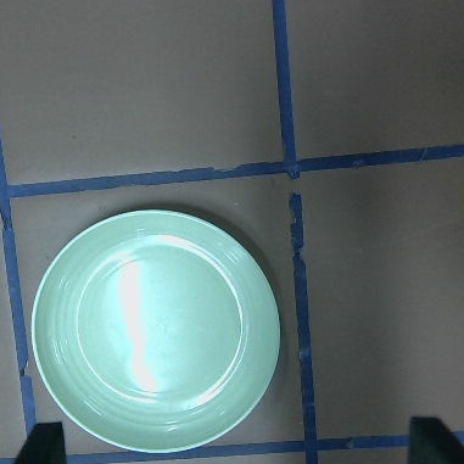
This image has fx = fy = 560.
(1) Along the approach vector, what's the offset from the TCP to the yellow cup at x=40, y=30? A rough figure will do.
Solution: I can't spot any yellow cup.
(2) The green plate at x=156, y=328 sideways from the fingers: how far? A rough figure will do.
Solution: 4 cm left, more or less.
